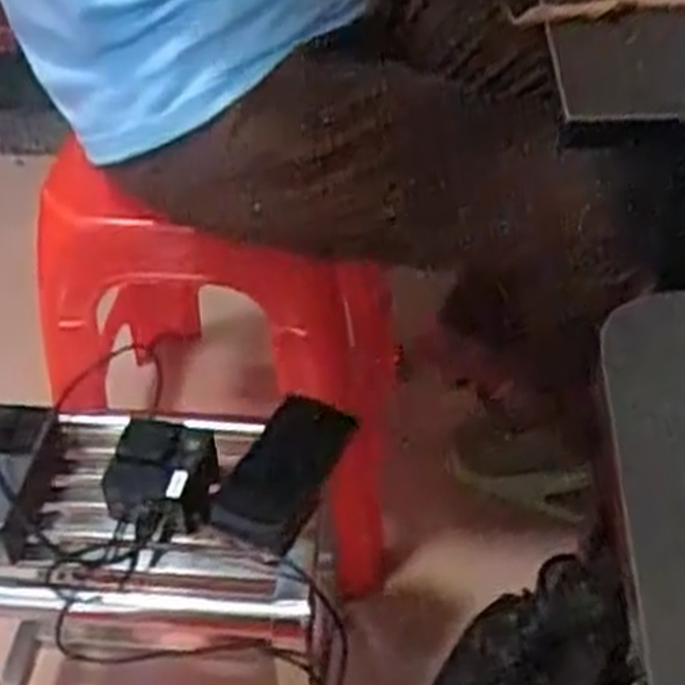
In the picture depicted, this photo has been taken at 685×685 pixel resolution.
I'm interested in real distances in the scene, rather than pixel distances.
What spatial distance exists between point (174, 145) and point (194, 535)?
1.036 feet

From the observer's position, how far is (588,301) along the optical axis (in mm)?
1211

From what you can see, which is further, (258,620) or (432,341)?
(432,341)

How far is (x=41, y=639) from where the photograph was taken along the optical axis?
1.02 meters

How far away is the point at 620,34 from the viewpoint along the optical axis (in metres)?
0.55

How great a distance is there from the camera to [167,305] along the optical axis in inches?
41.79

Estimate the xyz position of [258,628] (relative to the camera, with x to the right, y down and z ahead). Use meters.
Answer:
(-0.064, 0.218, 0.824)

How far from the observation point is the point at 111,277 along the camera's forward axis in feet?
3.25

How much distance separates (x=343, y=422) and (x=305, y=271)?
0.16 m

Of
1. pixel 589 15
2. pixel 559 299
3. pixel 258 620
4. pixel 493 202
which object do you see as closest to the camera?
pixel 589 15

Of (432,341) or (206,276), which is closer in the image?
(206,276)

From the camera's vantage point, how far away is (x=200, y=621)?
32.82 inches

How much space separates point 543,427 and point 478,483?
10.6 centimetres

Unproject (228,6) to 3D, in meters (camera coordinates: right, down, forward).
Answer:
(-0.091, -0.270, 0.865)

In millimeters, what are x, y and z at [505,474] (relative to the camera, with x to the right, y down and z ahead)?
(195, 158, 1318)

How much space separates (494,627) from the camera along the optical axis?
0.87 m

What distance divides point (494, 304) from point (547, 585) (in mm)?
426

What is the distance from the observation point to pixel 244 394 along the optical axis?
151.4cm

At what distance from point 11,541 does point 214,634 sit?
178 mm

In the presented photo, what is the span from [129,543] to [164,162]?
0.31 m

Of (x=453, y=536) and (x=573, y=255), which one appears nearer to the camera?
(x=573, y=255)

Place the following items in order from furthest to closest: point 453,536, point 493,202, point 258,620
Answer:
1. point 453,536
2. point 493,202
3. point 258,620

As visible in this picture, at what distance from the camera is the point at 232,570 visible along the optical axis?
850mm
